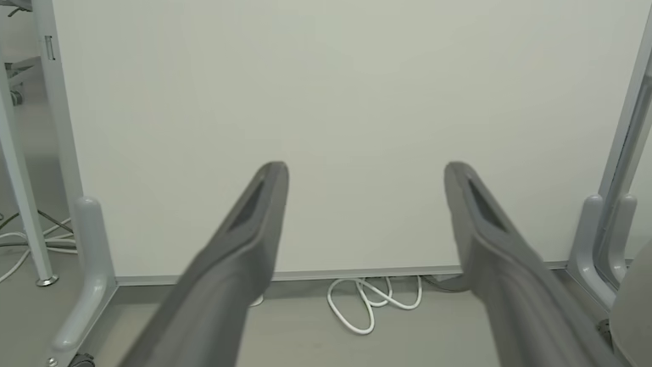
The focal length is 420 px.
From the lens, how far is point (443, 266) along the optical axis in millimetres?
864

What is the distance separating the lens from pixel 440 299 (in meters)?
0.895

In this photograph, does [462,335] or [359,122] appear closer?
[359,122]

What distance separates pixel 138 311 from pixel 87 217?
0.219 meters

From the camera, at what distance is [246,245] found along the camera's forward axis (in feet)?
0.279

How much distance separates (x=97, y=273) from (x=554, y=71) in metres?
0.906

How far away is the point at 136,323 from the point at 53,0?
1.895 ft

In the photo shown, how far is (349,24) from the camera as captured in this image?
644 mm

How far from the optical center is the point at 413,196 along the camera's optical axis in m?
0.787

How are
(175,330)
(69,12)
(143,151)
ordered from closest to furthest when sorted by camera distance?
1. (175,330)
2. (69,12)
3. (143,151)

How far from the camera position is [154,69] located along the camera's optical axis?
675 millimetres

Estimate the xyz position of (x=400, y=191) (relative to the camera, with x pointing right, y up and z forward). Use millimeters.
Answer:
(143, -14, 782)

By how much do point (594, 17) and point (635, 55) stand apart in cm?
11.7

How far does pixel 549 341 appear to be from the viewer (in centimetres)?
5.9

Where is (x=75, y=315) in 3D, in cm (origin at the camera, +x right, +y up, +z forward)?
(-41.3, -21.8, 75.7)

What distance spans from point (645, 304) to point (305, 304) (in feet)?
1.985

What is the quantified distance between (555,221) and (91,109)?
88.6 cm

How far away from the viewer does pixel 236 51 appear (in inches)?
26.07

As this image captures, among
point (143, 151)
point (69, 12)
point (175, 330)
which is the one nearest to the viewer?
point (175, 330)

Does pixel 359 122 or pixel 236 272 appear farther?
pixel 359 122

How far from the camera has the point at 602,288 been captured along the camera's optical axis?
80.2 centimetres

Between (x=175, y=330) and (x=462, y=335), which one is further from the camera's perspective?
(x=462, y=335)

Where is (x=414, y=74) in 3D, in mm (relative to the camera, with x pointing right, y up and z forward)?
(150, 186, 680)
